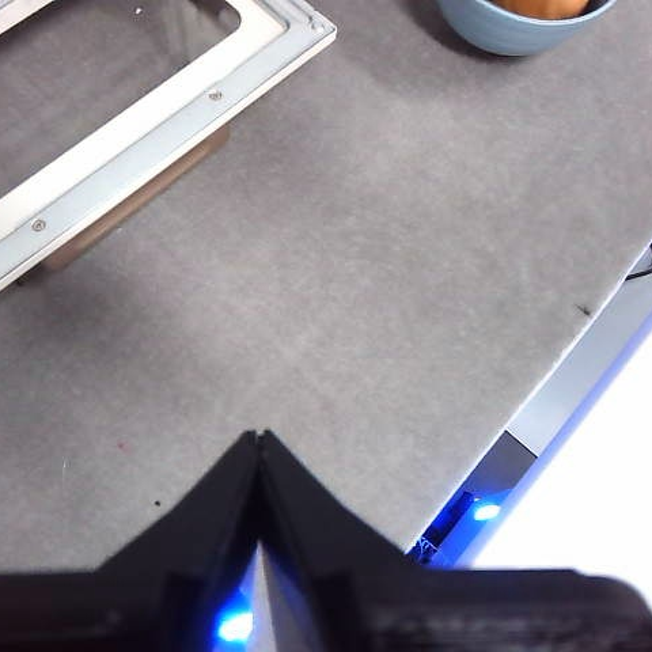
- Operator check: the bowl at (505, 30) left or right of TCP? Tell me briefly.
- To bring the tool in line with the bowl at (505, 30), nudge it right.
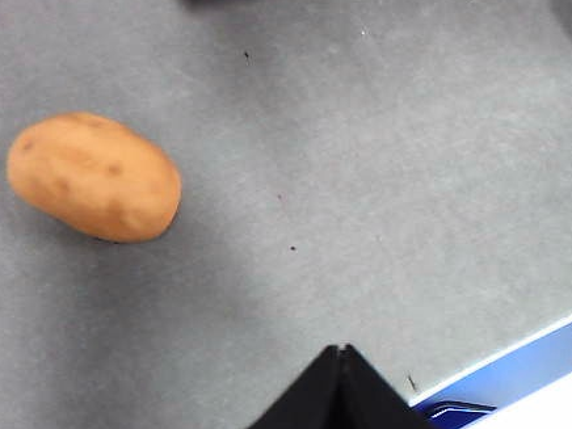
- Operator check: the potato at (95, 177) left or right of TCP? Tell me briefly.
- To bring the tool in line with the potato at (95, 177), nudge it left.
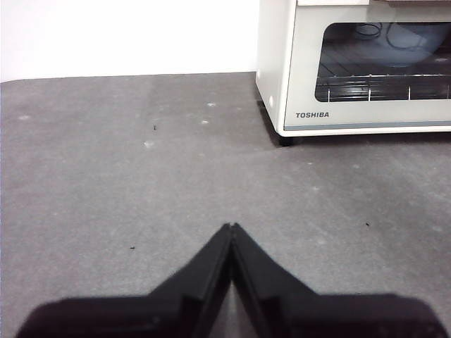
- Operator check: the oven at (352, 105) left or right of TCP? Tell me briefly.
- To bring the tool in line with the oven at (352, 105), nudge it right.
